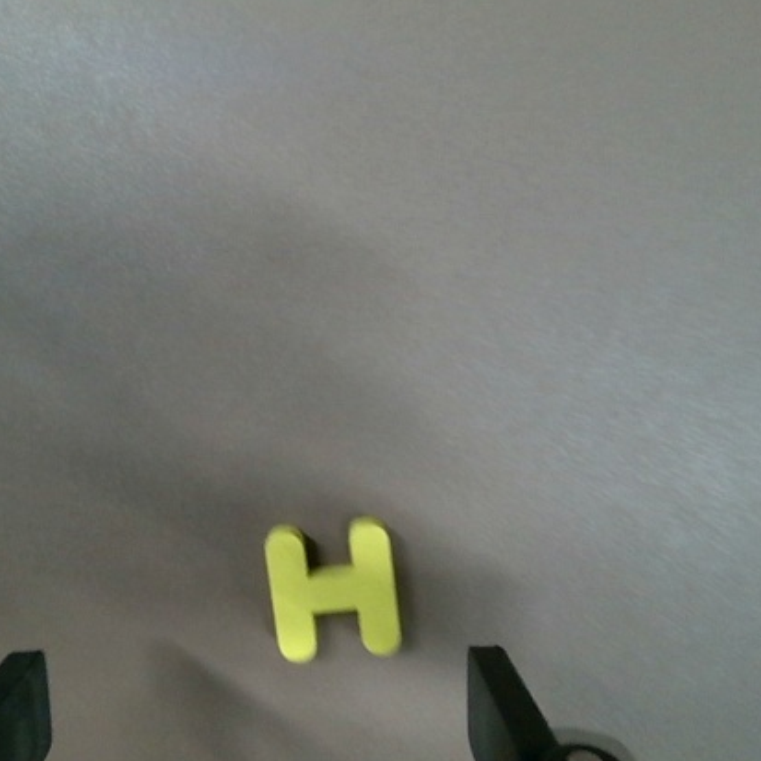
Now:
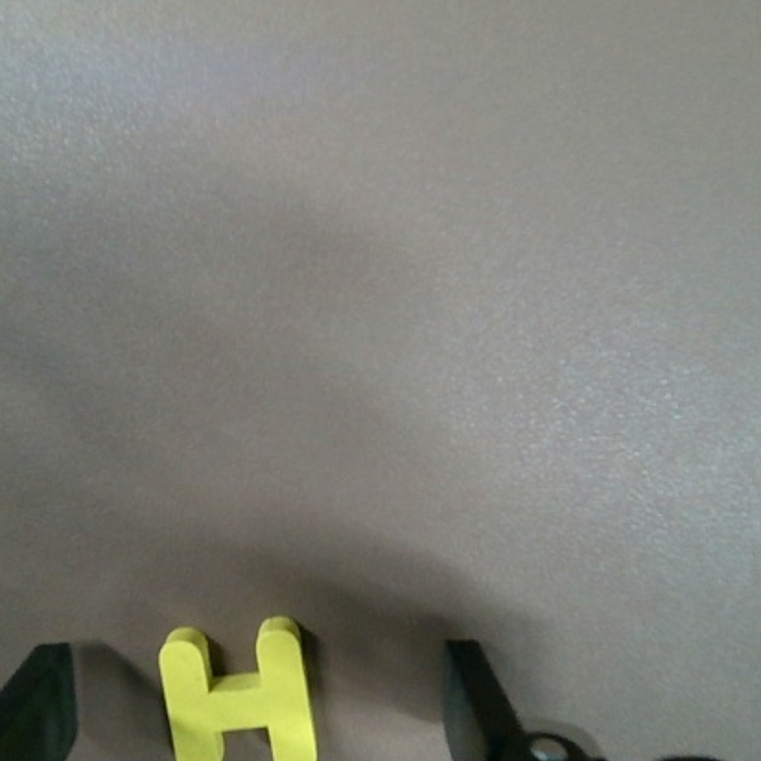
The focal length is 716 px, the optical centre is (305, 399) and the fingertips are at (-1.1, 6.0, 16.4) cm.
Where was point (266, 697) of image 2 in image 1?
[357, 583]
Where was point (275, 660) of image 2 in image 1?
[366, 551]
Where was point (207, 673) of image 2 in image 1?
[306, 562]
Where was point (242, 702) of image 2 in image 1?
[335, 588]
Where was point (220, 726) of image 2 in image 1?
[316, 609]
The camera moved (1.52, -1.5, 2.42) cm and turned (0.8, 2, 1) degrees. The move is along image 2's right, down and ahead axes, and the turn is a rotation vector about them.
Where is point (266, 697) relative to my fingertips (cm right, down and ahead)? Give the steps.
Match in image 1: (357, 583)
Lens distortion: small
Corrected for the turn = (357, 583) rotated by (-0.8, -2, -1) degrees = (335, 593)
Parallax in y = 593 - 697 = -104 px
Pixels from centre = 593 - 399 = 194 px
Depth = (focal length × move down - pixels from centre × move ahead) / parallax = (716 × (-1.5) - 194 × 2.42) / (-104) = (-1074 - 469.48) / (-104) = -1543.48 / (-104) = 14.8 cm
Right of the camera = (x - centre x) × depth / focal length = (266 - 305) × 14.8 / 716 = -0.8 cm
Down from the camera = (y - centre y) × depth / focal length = (697 - 399) × 14.8 / 716 = 6.2 cm
Offset = (right, down, depth) - fingertips = (-0.8, 6.2, 14.8) - (-1.1, 6.0, 16.4) = (0.3, 0.2, -1.6) cm
Would closing now pinch that exact spot? yes
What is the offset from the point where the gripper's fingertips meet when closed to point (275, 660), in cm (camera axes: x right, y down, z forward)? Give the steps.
Match in image 1: (366, 551)
Lens distortion: small
Corrected for the turn = (366, 551) rotated by (-0.8, -2, -1) degrees = (344, 560)
Parallax in y = 560 - 660 = -100 px
Pixels from centre = 560 - 399 = 161 px
Depth = (focal length × move down - pixels from centre × move ahead) / parallax = (716 × (-1.5) - 161 × 2.42) / (-100) = (-1074 - 389.62) / (-100) = -1463.62 / (-100) = 14.6 cm
Right of the camera = (x - centre x) × depth / focal length = (275 - 305) × 14.6 / 716 = -0.6 cm
Down from the camera = (y - centre y) × depth / focal length = (660 - 399) × 14.6 / 716 = 5.3 cm
Offset = (right, down, depth) - fingertips = (-0.6, 5.3, 14.6) - (-1.1, 6.0, 16.4) = (0.5, -0.7, -1.8) cm
Would closing now pinch that exact spot? yes
